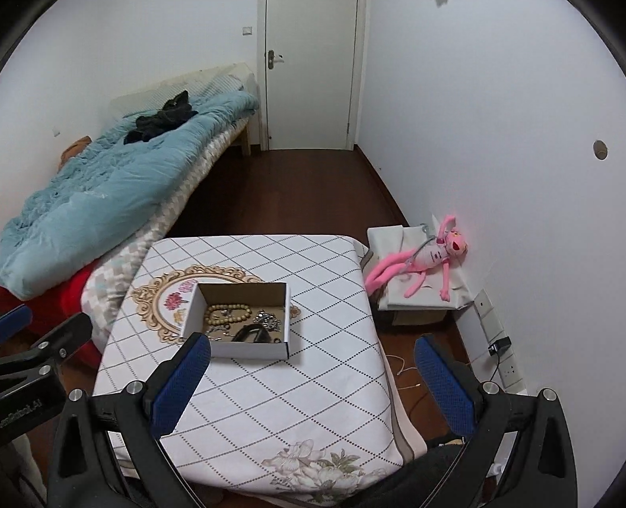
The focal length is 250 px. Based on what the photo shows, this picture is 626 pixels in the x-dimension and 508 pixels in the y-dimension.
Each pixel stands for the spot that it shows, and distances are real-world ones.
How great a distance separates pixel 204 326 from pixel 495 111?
39.88 inches

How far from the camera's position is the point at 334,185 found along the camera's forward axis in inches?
70.81

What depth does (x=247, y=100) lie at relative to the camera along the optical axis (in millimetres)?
1582

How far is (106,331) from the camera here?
420mm

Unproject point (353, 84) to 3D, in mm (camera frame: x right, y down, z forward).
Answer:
(375, -1602, 1877)

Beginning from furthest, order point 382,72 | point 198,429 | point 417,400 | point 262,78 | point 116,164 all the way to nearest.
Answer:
point 262,78
point 382,72
point 116,164
point 417,400
point 198,429

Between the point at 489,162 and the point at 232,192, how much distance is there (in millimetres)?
1601

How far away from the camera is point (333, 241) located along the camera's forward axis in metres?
0.635

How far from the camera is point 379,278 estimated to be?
0.858 metres

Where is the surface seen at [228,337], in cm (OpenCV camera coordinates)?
(-16.0, 15.7, 42.4)

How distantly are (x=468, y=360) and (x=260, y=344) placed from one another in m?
0.825

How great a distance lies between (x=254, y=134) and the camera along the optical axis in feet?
7.140

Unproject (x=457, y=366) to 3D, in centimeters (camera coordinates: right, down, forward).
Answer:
(5.5, 4.2, 7.4)

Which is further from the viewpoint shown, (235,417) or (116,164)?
(116,164)

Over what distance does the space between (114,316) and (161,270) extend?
7.18 inches

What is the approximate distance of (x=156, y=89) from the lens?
1571mm

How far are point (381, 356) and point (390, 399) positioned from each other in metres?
0.090

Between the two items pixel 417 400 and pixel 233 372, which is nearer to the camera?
pixel 233 372

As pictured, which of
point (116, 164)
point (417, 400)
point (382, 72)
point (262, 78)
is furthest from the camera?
point (262, 78)

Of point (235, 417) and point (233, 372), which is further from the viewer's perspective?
point (233, 372)

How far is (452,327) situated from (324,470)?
82.6 cm

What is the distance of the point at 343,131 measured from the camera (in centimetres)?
223.8

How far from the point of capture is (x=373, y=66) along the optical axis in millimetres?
1501
